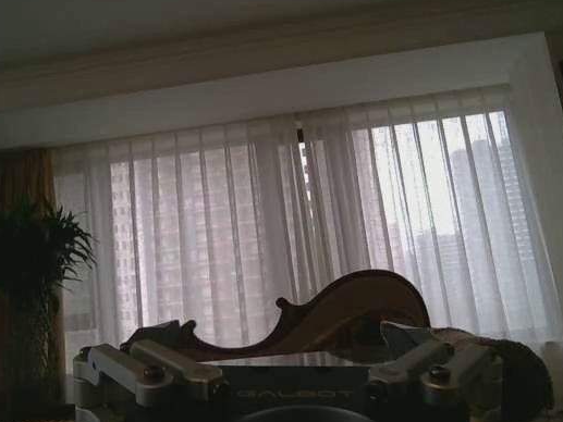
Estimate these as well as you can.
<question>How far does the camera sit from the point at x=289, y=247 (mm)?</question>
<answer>3088</answer>
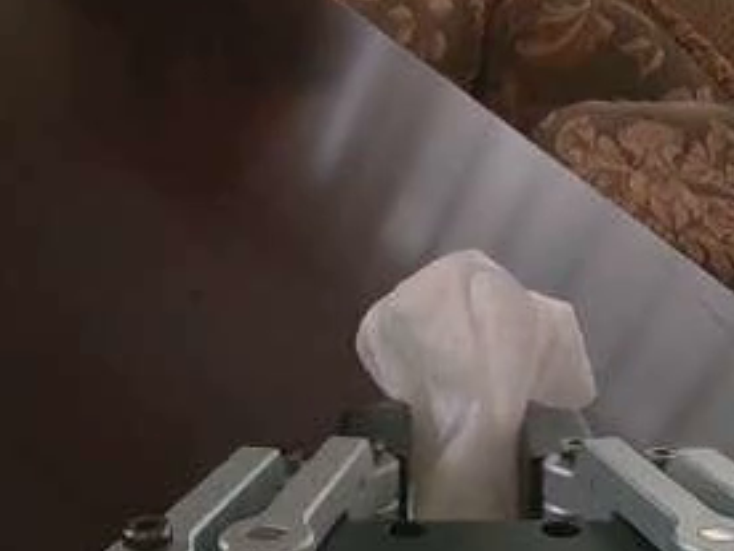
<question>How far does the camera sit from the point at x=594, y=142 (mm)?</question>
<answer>1254</answer>
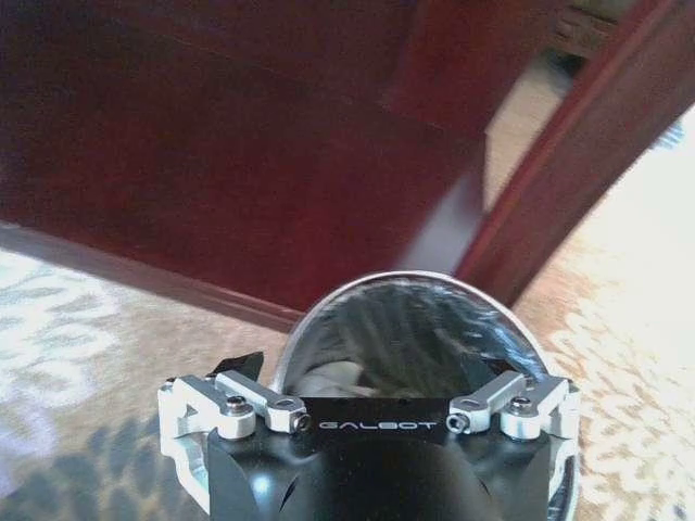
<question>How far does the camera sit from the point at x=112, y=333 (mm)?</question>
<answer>536</answer>
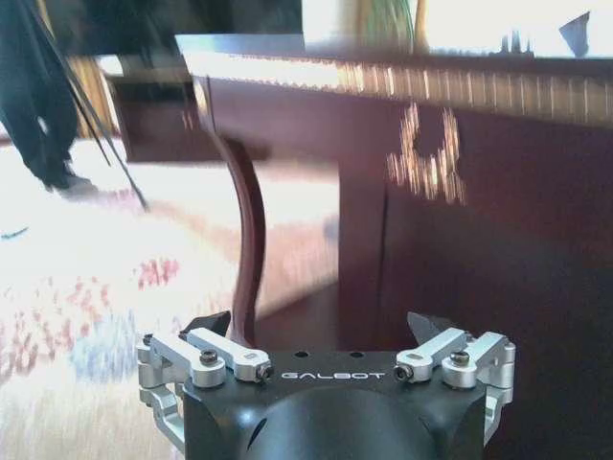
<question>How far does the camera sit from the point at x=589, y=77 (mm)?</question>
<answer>254</answer>
